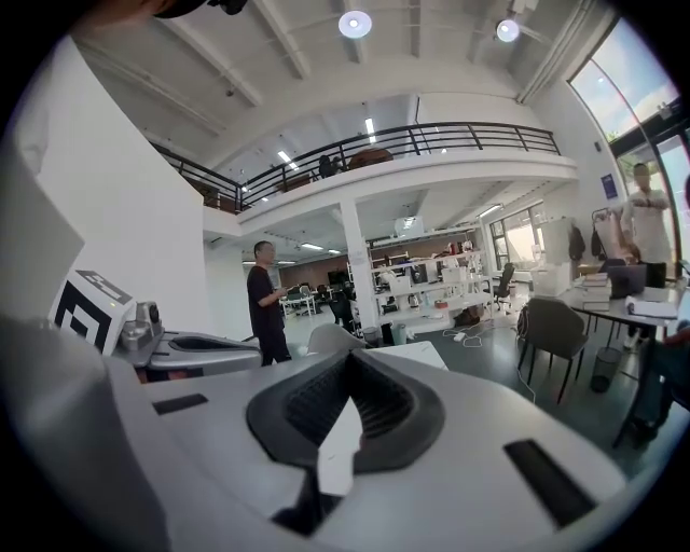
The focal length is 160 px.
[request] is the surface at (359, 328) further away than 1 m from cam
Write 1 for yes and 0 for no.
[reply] 1
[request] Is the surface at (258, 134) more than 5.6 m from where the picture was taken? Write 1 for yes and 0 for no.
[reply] 0
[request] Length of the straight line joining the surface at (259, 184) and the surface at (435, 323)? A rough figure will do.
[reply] The distance is about 4.6 m.
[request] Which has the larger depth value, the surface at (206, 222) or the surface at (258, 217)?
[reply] The surface at (258, 217) is more distant.
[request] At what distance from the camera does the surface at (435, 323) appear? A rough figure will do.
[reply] Somewhere near 2.6 m.
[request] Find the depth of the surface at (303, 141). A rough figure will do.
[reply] About 4.7 m.
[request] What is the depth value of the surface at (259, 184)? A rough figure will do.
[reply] The surface at (259, 184) sits about 3.1 m away.
